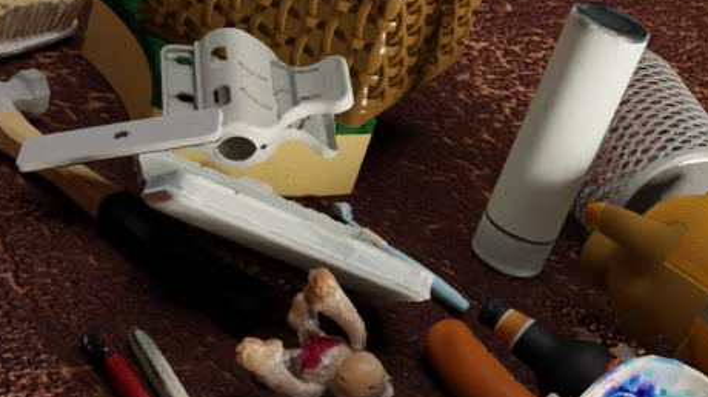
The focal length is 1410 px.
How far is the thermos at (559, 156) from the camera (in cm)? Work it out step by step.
Opposite edges: (619, 10), (502, 273)
True span across the view ≈ 23.5 cm
Span in the image = √((619 - 502)² + (273 - 10)²) = 288 px
Distance from the camera = focal length · true span / span in the image = 1410 · 23.5 / 288 = 115.1 cm
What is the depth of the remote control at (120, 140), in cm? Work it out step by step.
Opposite edges: (16, 157), (222, 123)
True span across the view ≈ 14.9 cm
Span in the image = √((222 - 16)² + (157 - 123)²) = 209 px
Distance from the camera = focal length · true span / span in the image = 1410 · 14.9 / 209 = 100.5 cm
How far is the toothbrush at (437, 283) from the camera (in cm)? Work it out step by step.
Opposite edges: (333, 205), (467, 312)
True span across the view ≈ 13.8 cm
Span in the image = √((467 - 333)² + (312 - 205)²) = 171 px
Distance from the camera = focal length · true span / span in the image = 1410 · 13.8 / 171 = 113.8 cm
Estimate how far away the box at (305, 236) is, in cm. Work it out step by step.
Opposite edges: (139, 166), (432, 287)
True span across the view ≈ 23.0 cm
Span in the image = √((432 - 139)² + (287 - 166)²) = 317 px
Distance from the camera = focal length · true span / span in the image = 1410 · 23.0 / 317 = 102.3 cm
